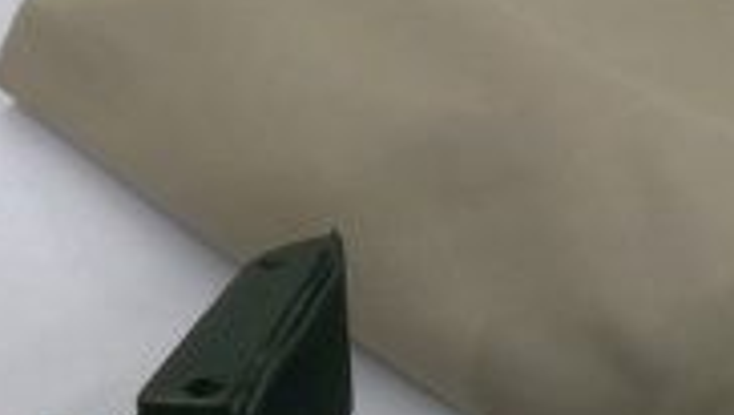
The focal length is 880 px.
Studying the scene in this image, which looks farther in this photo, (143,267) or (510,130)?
(143,267)

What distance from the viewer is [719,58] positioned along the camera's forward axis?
0.508 ft

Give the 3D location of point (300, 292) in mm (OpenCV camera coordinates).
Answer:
(-6, 8, 89)

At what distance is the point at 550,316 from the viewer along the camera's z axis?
0.135 meters

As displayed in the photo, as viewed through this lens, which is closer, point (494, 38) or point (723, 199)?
point (723, 199)

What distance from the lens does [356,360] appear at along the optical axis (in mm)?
156

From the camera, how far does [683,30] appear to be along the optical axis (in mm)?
161

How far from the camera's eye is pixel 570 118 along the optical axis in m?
0.140

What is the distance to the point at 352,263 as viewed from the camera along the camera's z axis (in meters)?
0.148

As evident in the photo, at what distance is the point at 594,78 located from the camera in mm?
147

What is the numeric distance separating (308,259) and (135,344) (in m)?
0.078

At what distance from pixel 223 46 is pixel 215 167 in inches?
0.93

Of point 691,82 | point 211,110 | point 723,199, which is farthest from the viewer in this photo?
point 211,110

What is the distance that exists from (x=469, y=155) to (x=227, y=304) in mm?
63

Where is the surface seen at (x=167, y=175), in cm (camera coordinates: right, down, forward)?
(-3.7, -0.6, 17.5)

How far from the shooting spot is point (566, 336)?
0.436 ft

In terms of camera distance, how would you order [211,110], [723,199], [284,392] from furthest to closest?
[211,110] > [723,199] > [284,392]

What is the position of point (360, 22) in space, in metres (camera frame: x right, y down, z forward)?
(0.000, -0.034, 0.167)

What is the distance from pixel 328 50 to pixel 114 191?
0.055 metres

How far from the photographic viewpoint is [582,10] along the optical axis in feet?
0.549

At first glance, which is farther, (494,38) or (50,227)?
(50,227)

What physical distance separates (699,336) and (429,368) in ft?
0.146

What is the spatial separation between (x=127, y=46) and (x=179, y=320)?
0.184ft
